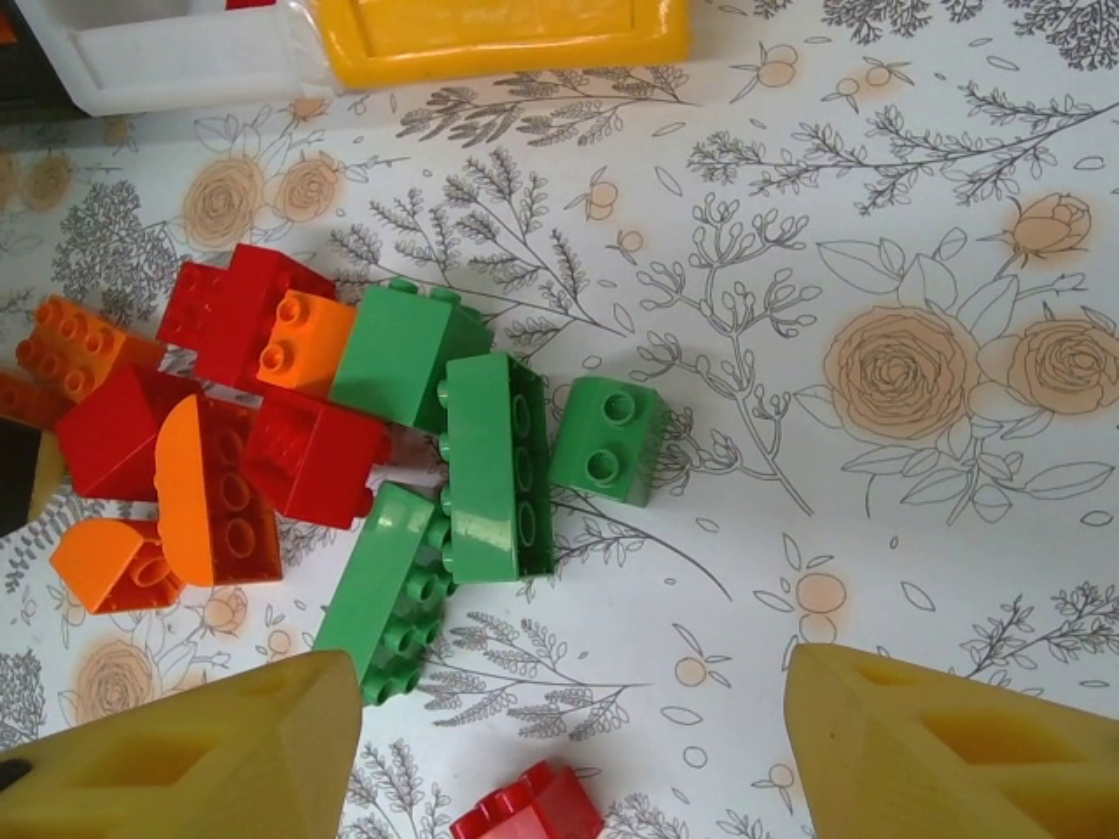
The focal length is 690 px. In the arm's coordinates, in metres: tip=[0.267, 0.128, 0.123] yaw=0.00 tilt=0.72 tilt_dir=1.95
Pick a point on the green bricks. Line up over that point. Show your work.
Green bricks: at (488, 462)
Spot straight below the gripper: (686, 621)
Error right in the picture ≈ -0.048 m
Error up in the picture ≈ 0.044 m
Picture right, in the arm's axes = (cos(yaw), sin(yaw)) = (cos(0.00), sin(0.00)) = (1.000, 0.000)
Picture up, in the arm's axes = (-sin(yaw), cos(yaw)) = (0.000, 1.000)
Move = error right × picture right + error up × picture up = -0.048 × (1.000, 0.000) + 0.044 × (0.000, 1.000) = (-0.048, 0.044) m
New position = tip + move = (0.267, 0.128) + (-0.048, 0.044) = (0.219, 0.172) m
Length of the move = √((-0.048)² + 0.044²) = 0.065 m
Lined up already (within 0.02 m)? 0.065 ≥ 0.02, so no
